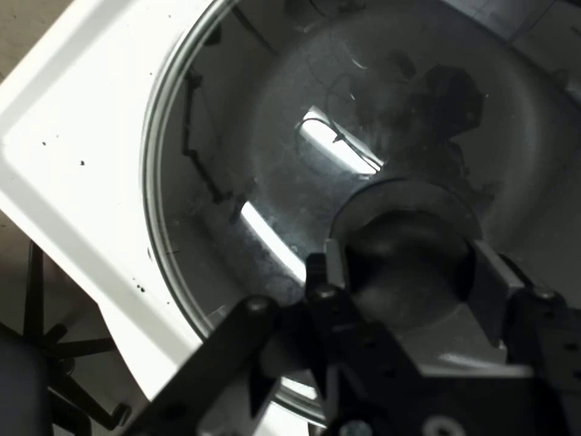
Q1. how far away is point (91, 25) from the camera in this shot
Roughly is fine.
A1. 33 cm.

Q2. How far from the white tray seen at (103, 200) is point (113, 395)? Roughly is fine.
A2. 152 cm.

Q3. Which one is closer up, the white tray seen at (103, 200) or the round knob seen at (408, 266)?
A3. The round knob.

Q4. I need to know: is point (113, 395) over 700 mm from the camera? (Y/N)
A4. Y.

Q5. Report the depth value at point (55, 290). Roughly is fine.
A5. 164 cm.

